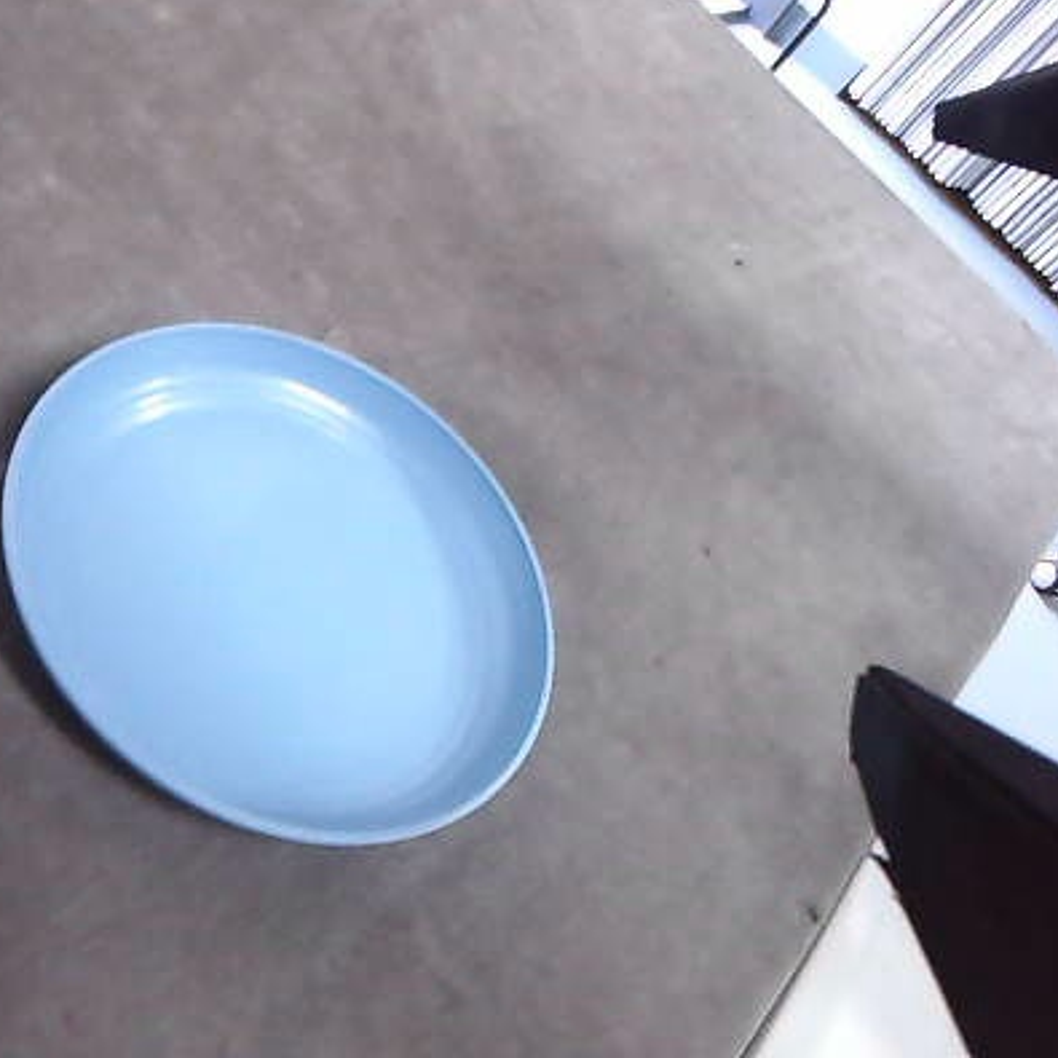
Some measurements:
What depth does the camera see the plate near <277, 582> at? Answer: The camera is 425 millimetres from the plate near <277, 582>.
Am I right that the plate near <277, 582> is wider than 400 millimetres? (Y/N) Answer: N
